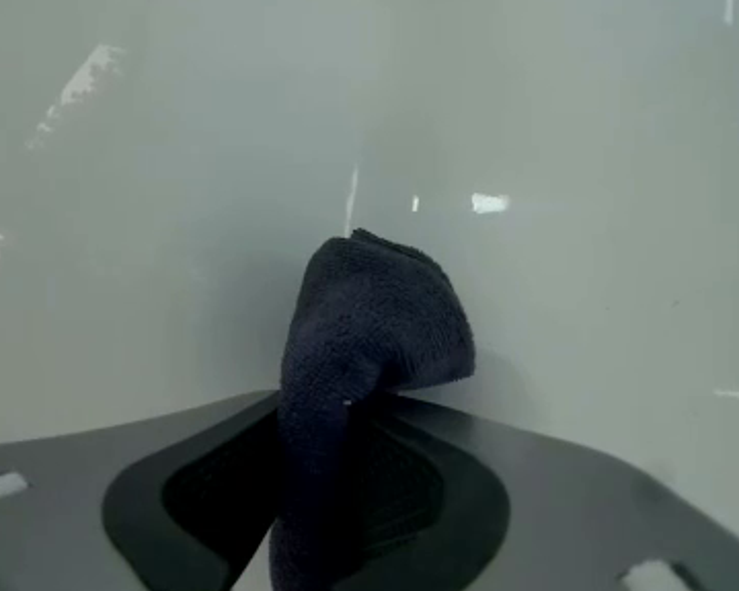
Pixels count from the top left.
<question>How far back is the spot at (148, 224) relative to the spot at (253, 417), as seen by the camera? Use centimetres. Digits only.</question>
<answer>3.7</answer>
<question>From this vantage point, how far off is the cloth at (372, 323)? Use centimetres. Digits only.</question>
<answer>9.2</answer>
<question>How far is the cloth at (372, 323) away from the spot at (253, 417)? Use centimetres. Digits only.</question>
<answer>4.3</answer>
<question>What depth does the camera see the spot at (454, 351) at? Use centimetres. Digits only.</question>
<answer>10.0</answer>
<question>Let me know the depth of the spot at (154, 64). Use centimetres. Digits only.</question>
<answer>10.6</answer>
